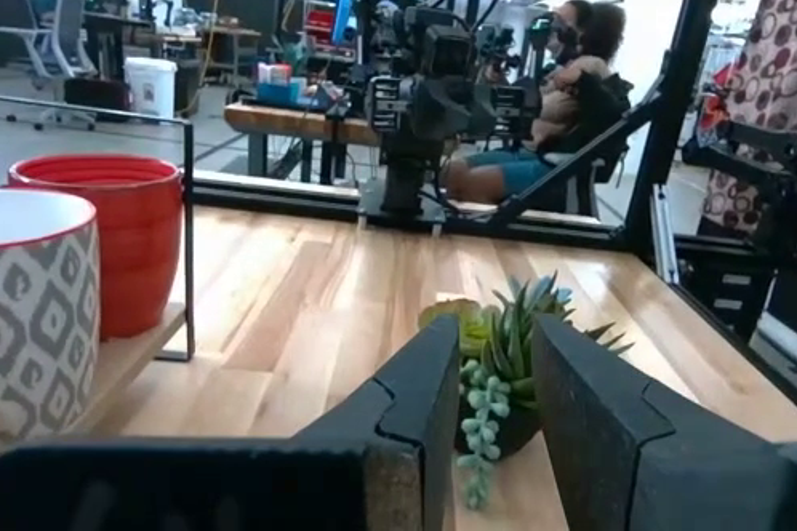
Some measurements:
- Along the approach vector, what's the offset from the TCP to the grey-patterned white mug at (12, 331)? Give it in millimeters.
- 90 mm more.
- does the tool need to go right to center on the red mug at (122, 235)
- Nope
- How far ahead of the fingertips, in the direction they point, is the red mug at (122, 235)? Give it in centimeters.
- Estimated 18.3 cm.
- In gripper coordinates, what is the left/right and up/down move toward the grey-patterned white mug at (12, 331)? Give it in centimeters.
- You'd move 19.3 cm to the left and 4.9 cm down.
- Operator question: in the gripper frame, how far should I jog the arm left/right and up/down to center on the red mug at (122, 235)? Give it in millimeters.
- The sideways and vertical offset from the gripper's axis to the red mug at (122, 235) is 201 mm to the left and 39 mm down.
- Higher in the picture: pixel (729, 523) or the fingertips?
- The fingertips are higher in the picture.
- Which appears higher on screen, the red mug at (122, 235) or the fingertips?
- In the photo, the red mug at (122, 235) appears higher than the fingertips.
